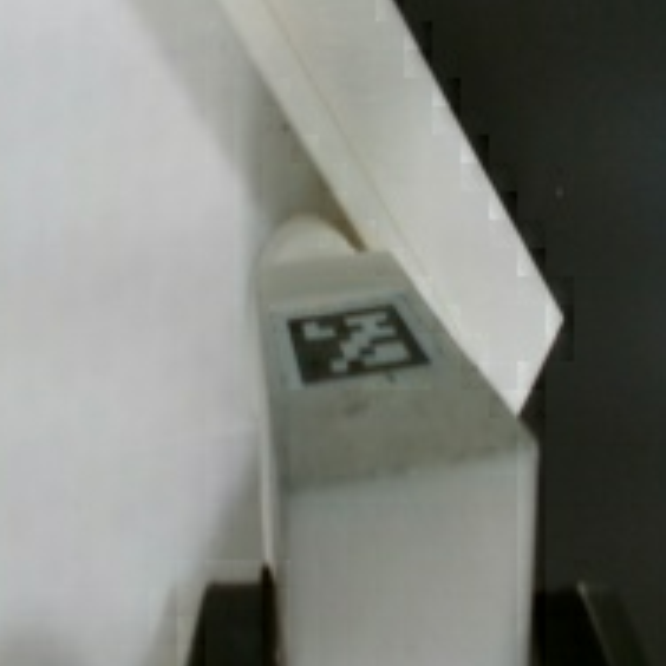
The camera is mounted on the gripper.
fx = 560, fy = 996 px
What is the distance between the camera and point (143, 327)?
154 mm.
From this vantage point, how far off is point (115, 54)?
145 mm.
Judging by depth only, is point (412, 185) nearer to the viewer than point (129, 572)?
Yep.
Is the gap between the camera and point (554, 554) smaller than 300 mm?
Yep.
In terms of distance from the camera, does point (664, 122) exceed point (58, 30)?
Yep.
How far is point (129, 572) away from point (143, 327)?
40 mm.
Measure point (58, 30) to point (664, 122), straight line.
175 mm.
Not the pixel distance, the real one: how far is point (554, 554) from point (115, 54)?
156 mm.
